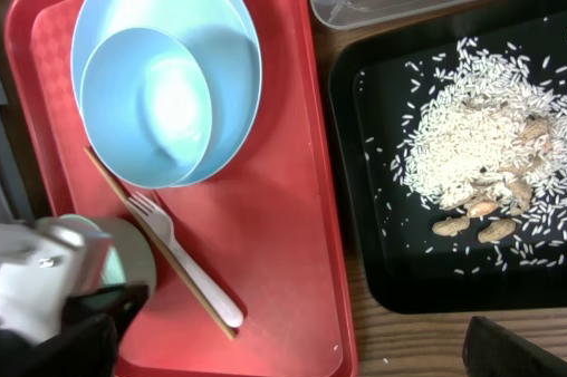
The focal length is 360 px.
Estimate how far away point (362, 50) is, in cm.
23.7
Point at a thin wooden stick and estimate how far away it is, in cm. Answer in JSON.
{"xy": [222, 325], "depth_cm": 34.7}
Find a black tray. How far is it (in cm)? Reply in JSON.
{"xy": [416, 286], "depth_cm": 28.2}
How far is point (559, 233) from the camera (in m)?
0.246
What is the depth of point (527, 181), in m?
0.241
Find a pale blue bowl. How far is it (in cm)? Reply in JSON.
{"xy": [145, 102], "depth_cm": 32.4}
